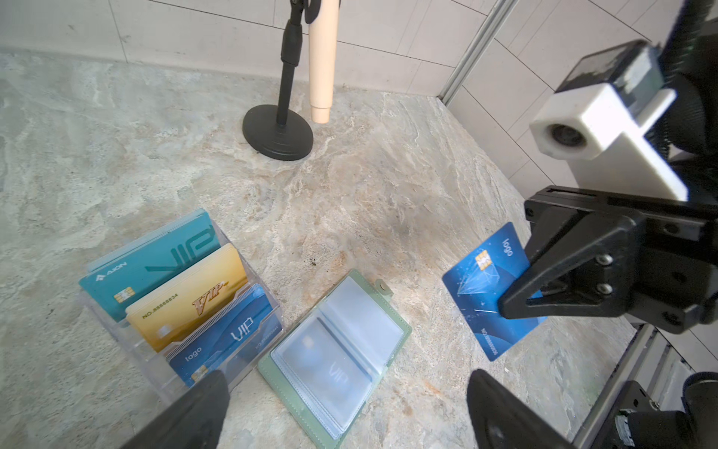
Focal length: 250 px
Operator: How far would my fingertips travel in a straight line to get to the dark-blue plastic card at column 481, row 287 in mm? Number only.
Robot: 113
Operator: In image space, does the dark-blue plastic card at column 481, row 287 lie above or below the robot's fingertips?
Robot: above
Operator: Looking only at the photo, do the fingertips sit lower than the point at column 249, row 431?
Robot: no
